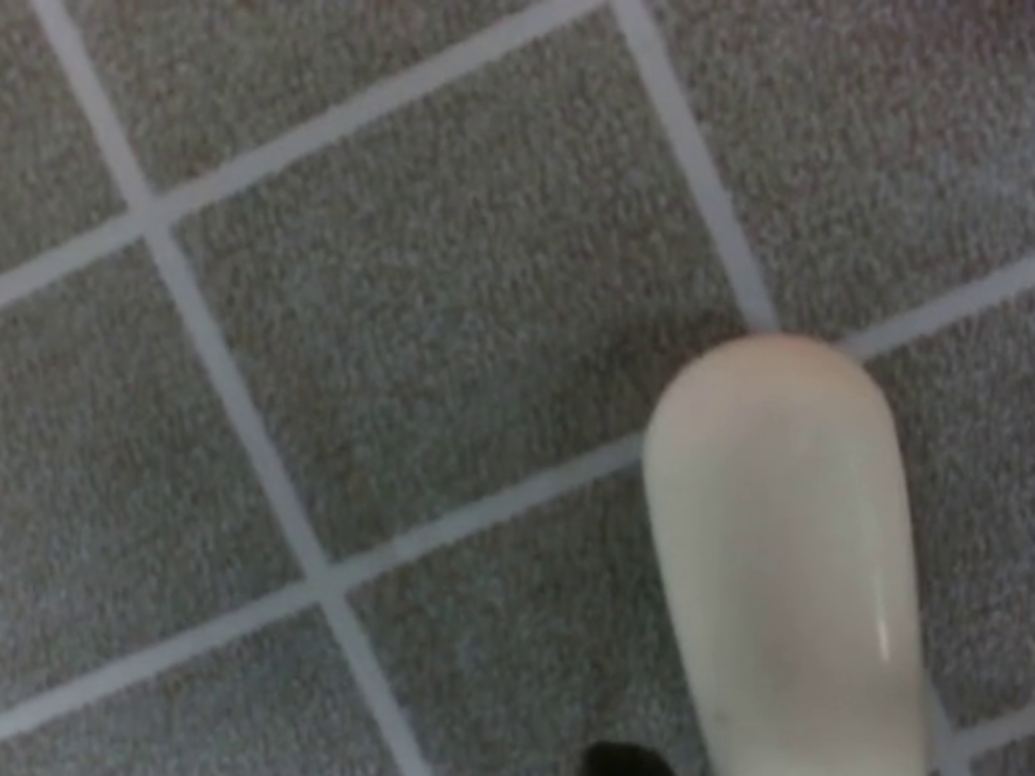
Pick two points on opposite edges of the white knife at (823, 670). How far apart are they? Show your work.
Real size ≈ 2.1 cm
Endpoints: (689, 686), (921, 659)
Apparent size = √((921 - 689)² + (686 - 659)²) = 234 px
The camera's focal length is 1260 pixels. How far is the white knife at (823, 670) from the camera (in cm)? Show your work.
Depth = focal length × real size / apparent size = 1260 × 2.1 / 234 = 11.3 cm
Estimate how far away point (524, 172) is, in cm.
12.4
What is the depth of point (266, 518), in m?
0.132
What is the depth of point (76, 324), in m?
0.131
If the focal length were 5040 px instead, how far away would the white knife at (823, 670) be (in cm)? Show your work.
Depth = focal length × real size / apparent size = 5040 × 2.1 / 234 = 45.2 cm
